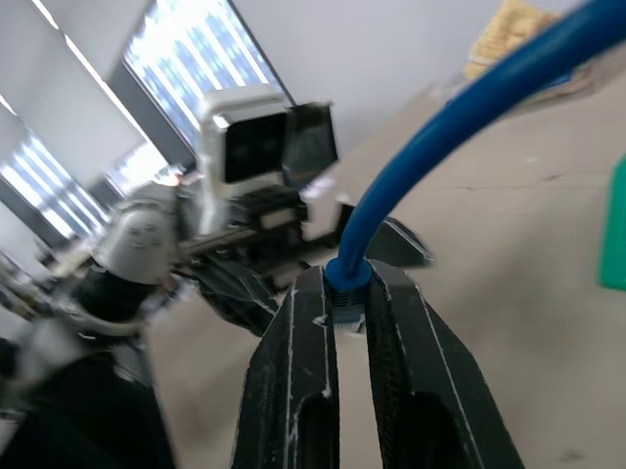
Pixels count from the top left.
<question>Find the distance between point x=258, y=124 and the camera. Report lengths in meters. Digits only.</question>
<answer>0.197</answer>
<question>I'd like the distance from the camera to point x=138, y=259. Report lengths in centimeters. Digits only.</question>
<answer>28.0</answer>
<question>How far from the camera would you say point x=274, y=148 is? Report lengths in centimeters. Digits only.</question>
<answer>21.5</answer>
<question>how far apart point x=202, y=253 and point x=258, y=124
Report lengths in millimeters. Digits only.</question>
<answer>72</answer>
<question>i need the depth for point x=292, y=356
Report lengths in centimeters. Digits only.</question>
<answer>6.3</answer>
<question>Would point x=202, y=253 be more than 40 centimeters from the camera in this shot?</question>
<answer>No.</answer>
